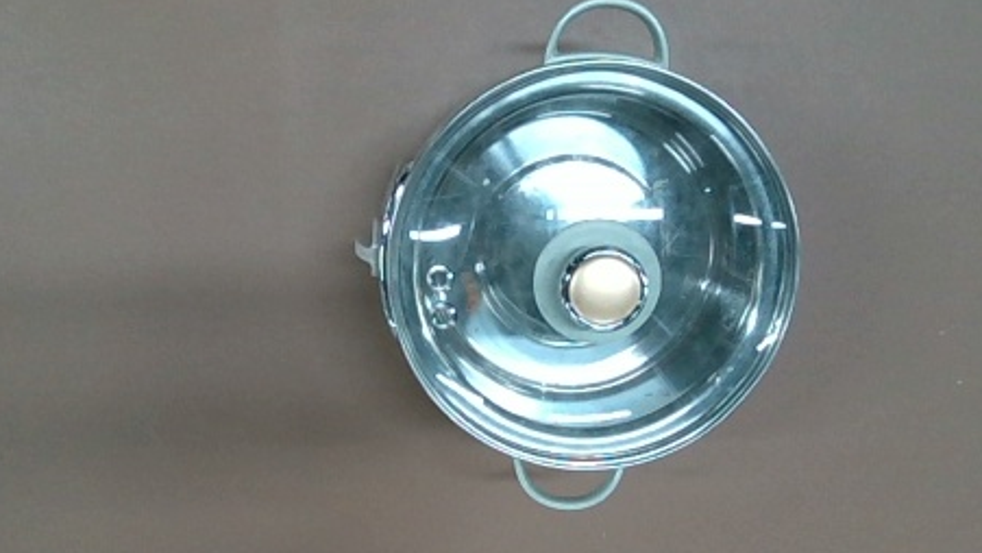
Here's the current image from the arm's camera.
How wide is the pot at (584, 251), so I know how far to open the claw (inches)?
About 9.6 inches.
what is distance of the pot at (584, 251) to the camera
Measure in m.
About 0.453 metres.
